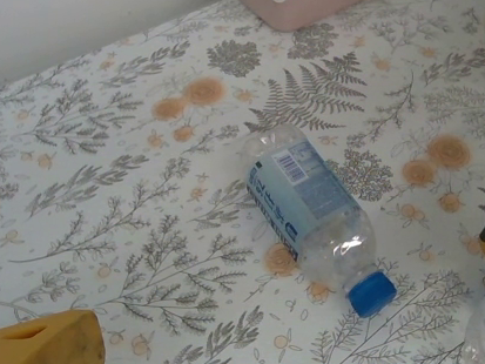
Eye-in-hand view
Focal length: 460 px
Were the blue cap seen at x=372, y=294 exchanged with an item placed at the very middle of the picture, in which direction, right or left, would the blue cap seen at x=372, y=294 be carried? Return JSON. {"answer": "left"}
Which half of the picture would contain the blue cap seen at x=372, y=294, left or right, after a flip that keeps the left and right edges where they are? Return JSON. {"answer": "right"}
